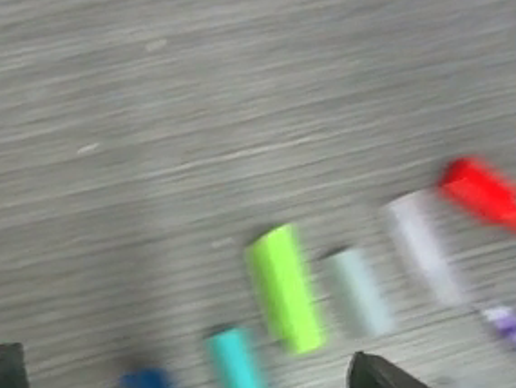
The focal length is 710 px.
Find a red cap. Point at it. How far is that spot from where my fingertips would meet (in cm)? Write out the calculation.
Where the fingertips would meet: pixel (184, 364), depth ≈ 14.9 cm
Red cap: pixel (475, 185), depth ≈ 23.9 cm
Ahead = object depth - fingertip depth = 23.9 - 14.9 = 9.0 cm
Right of the fingertips ≈ 9.7 cm
Down from the fingertips ≈ -5.0 cm
Straight-line distance = √(ahead² + right² + down²) = √(9.0² + 9.7² + (-5.0)²) = 14.1 cm
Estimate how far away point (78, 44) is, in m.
0.237
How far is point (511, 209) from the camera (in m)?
0.241
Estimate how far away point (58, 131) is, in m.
0.235
